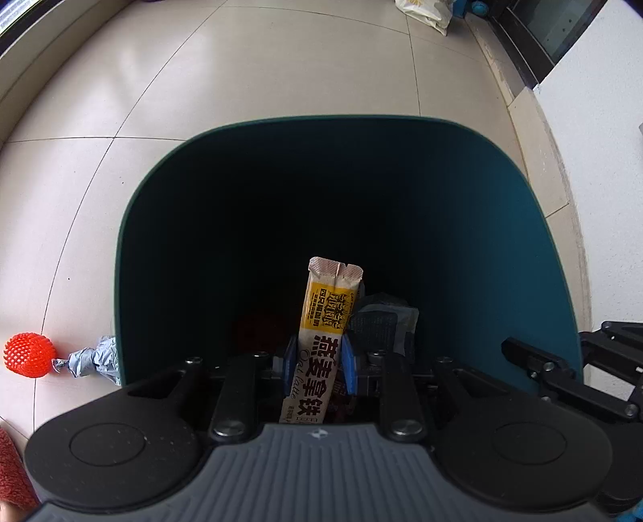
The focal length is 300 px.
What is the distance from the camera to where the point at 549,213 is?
472 mm

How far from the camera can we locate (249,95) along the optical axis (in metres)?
0.52

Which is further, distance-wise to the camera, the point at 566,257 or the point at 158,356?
the point at 566,257

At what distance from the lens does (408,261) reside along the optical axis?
0.950ft

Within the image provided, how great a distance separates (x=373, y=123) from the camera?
0.495ft

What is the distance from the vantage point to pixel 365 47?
2.038ft

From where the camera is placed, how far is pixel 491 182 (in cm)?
16.8

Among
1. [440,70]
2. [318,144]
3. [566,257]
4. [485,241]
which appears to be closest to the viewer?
[318,144]

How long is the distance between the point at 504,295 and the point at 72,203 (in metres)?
0.64

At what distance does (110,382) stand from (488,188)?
1.611ft

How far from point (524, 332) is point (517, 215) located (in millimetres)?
80

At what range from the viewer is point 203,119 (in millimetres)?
483

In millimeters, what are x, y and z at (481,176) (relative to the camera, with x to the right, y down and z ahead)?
(106, -61, 171)

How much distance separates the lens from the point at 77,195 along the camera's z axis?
15.93 inches

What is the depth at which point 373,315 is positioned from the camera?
316 millimetres

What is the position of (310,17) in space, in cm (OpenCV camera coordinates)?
(-2.8, -74.3, 64.9)

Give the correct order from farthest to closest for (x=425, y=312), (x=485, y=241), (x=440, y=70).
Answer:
1. (x=440, y=70)
2. (x=425, y=312)
3. (x=485, y=241)

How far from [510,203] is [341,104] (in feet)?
1.57

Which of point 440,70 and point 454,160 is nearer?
point 454,160

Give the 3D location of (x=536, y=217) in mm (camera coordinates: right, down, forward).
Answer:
(133, -32, 147)

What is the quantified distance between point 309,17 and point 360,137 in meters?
0.83

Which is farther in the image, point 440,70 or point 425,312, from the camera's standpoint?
point 440,70

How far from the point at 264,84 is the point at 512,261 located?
577mm
